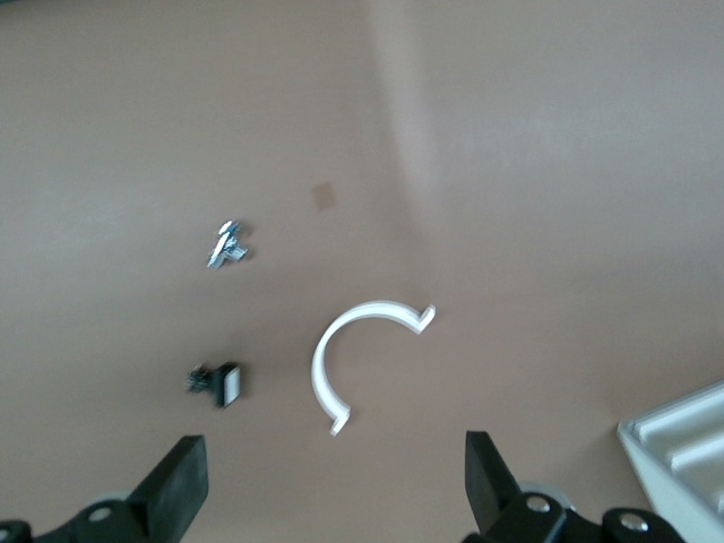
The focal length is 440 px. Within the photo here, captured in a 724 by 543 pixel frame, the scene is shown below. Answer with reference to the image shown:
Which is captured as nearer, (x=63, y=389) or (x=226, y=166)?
(x=226, y=166)

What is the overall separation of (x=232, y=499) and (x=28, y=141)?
52.7 cm

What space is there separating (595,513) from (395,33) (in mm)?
664

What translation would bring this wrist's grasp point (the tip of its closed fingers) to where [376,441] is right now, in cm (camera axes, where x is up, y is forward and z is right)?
(-15.7, 41.6, 2.4)

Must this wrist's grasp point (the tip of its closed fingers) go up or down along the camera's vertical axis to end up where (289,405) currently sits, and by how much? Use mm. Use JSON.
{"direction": "down", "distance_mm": 108}

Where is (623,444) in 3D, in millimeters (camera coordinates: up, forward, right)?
(-219, 569, 338)

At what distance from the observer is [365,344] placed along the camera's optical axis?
558 mm

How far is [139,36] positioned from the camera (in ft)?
1.65

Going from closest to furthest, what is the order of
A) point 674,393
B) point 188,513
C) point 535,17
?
1. point 188,513
2. point 535,17
3. point 674,393

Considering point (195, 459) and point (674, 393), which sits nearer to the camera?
point (195, 459)

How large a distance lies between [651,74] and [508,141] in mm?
172

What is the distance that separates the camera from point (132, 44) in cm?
50.4

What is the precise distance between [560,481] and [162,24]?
75.5 cm

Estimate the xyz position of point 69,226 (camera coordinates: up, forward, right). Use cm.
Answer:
(6.2, 54.3, -37.0)

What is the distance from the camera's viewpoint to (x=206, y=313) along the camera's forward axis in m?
0.56

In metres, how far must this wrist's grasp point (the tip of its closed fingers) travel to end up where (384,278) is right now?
0.38

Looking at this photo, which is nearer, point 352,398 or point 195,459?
point 195,459

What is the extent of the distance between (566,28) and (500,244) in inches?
9.86

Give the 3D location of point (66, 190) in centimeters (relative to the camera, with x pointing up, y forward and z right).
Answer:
(10.6, 53.6, -36.9)

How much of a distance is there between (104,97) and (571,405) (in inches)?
27.19

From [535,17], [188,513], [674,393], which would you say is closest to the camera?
[188,513]

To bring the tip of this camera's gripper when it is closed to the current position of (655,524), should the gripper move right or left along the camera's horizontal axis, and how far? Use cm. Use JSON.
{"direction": "right", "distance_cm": 7.2}

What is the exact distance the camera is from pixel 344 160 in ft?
1.71

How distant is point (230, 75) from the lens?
1.660 ft

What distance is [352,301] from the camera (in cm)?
54.8

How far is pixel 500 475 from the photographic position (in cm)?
11.8

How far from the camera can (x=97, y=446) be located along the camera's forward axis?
23.42 inches
